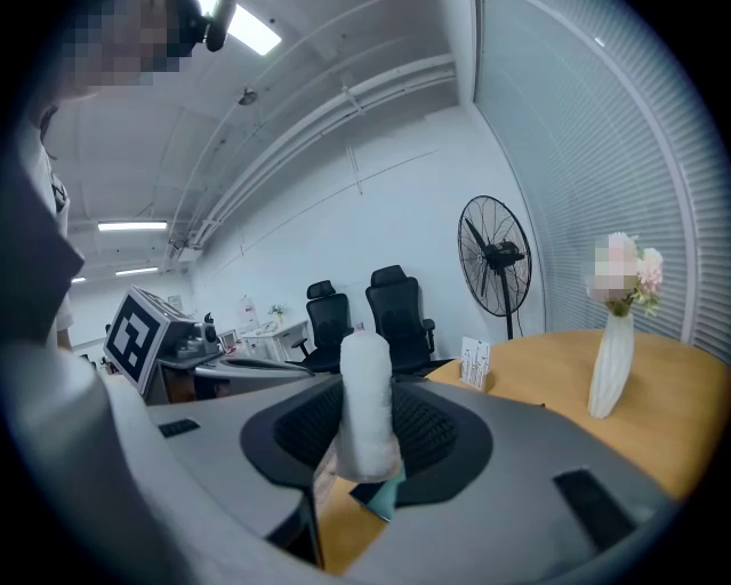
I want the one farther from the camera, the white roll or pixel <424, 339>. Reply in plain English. I think pixel <424, 339>.
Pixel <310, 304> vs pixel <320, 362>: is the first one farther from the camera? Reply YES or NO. YES
